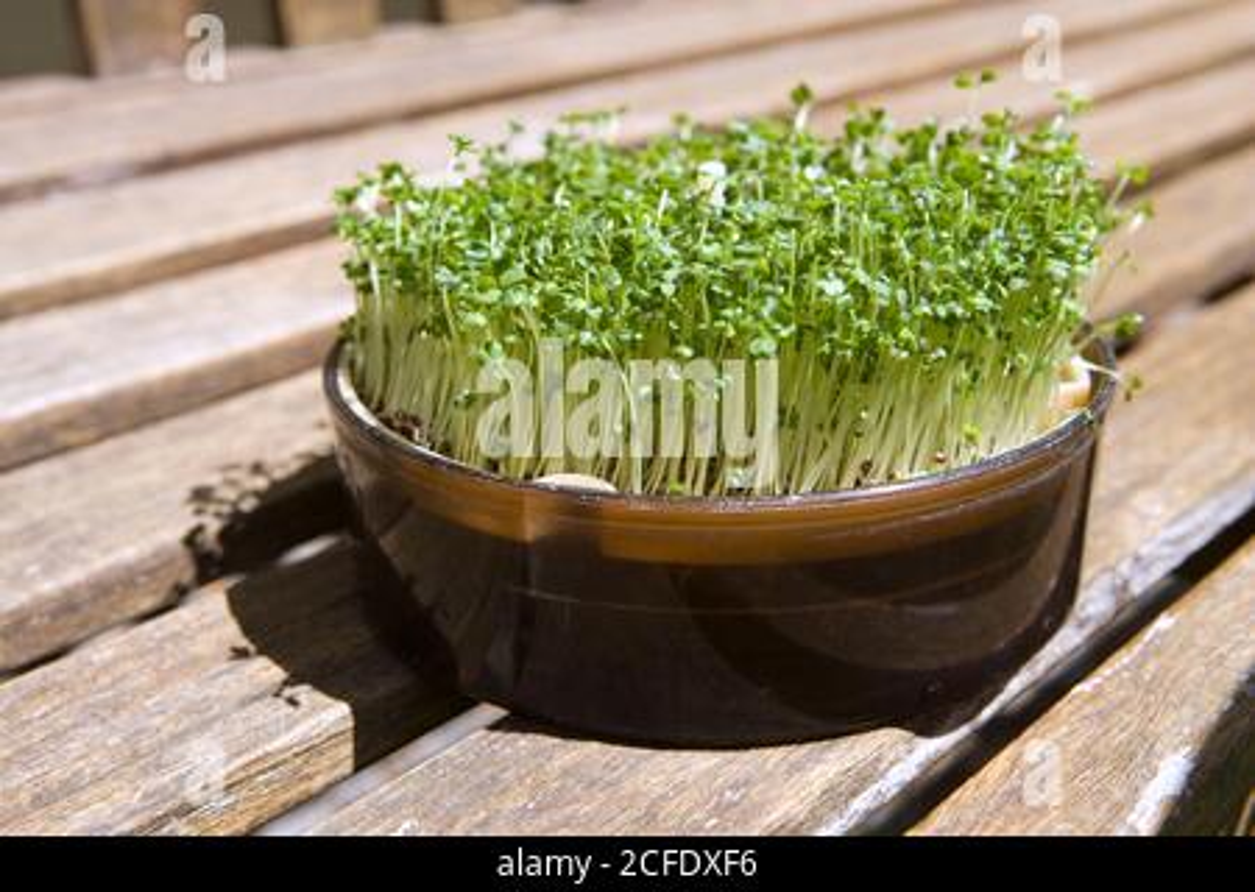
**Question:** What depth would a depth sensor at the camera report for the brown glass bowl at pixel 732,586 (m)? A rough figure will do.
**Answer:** 0.38 m.

